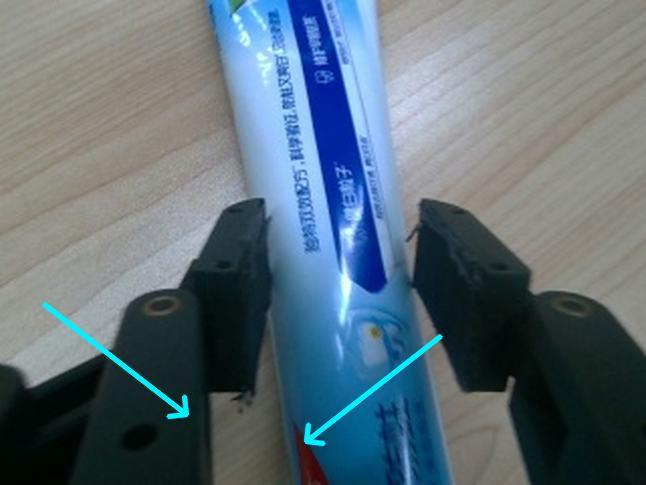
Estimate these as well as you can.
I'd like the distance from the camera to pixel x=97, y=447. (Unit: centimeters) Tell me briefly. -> About 4.8 cm.
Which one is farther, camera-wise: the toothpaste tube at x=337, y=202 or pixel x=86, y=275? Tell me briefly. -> Pixel x=86, y=275.
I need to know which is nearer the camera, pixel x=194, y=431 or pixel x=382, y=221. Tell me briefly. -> Pixel x=194, y=431 is closer.
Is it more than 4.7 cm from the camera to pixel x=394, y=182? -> yes
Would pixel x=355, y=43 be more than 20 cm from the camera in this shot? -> no
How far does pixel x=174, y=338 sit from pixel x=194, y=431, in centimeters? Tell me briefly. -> Roughly 1.8 cm.
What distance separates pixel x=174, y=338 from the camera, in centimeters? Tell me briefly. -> Roughly 6.5 cm.
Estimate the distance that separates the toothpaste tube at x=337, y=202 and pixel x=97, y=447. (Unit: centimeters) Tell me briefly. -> I get 7.3 cm.
